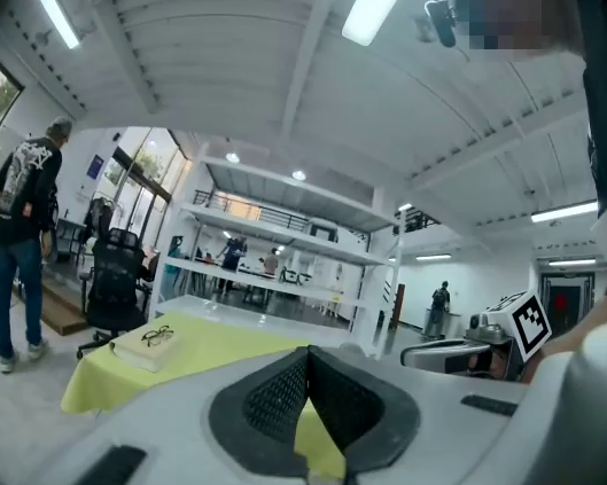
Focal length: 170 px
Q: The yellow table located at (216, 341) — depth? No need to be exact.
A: 61 cm
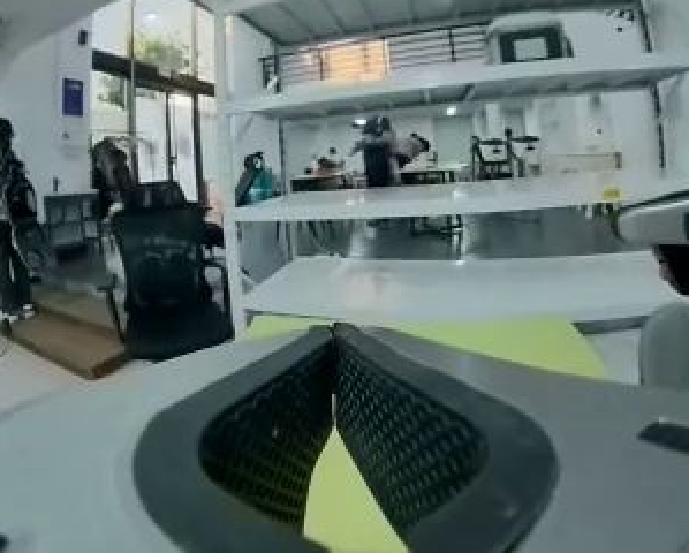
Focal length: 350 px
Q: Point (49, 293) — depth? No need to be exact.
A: 258 cm
